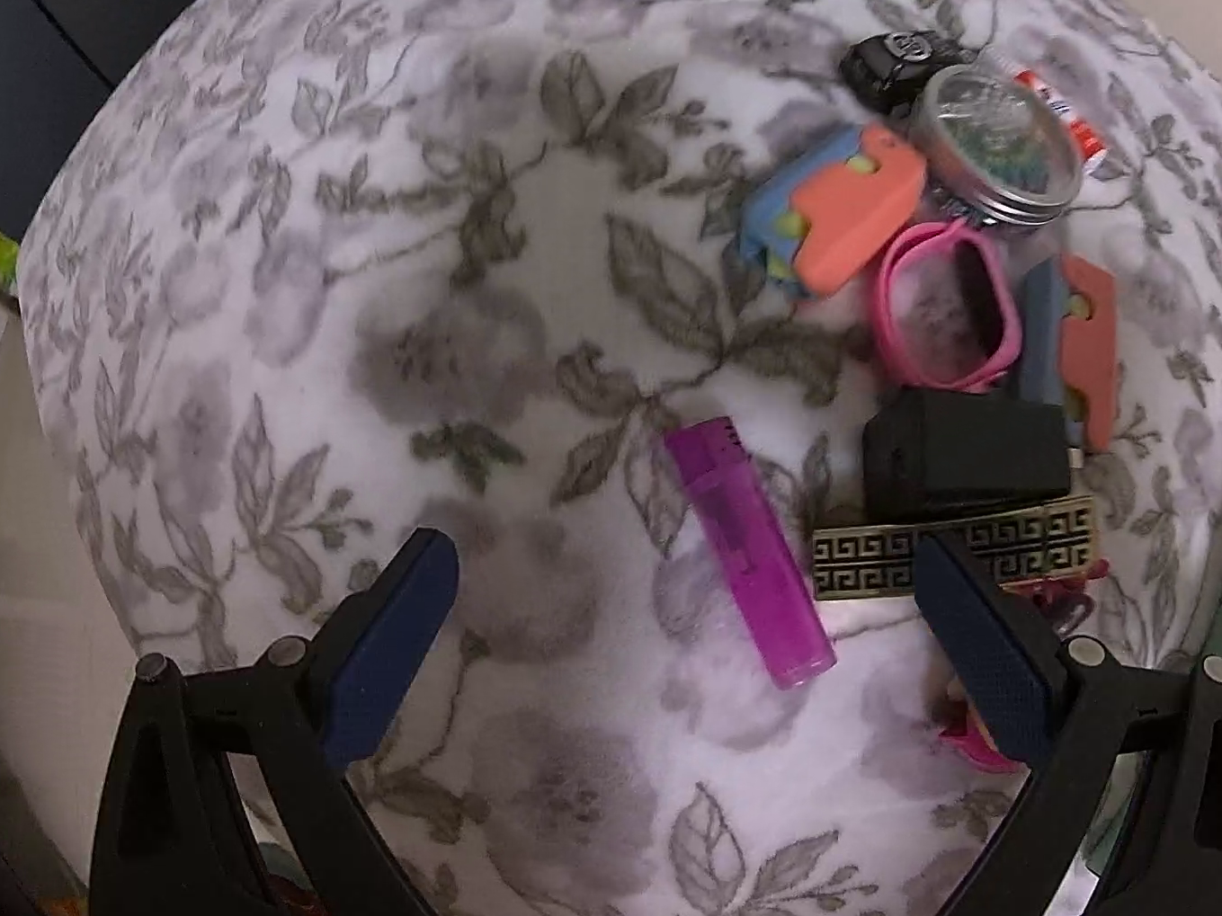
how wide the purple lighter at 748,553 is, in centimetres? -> 2.0 cm
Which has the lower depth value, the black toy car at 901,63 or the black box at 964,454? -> the black box
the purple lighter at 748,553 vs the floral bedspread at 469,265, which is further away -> the floral bedspread
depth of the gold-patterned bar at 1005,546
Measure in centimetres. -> 12.0 cm
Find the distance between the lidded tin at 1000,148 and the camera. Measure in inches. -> 6.5 in
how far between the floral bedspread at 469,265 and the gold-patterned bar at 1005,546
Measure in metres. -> 0.188 m
